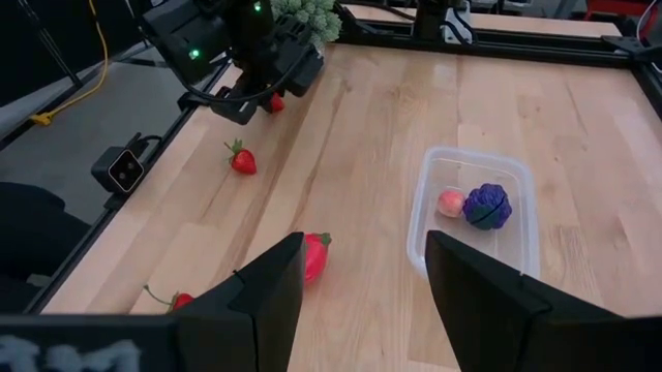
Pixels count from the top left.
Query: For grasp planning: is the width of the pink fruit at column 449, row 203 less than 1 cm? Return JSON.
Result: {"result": false}
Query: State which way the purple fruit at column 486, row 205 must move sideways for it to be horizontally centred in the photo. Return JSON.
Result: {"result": "left"}
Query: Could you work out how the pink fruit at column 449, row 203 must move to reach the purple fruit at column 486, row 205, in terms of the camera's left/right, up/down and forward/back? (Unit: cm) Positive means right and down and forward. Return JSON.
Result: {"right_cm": 3.2, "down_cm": 0.1, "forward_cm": -2.5}
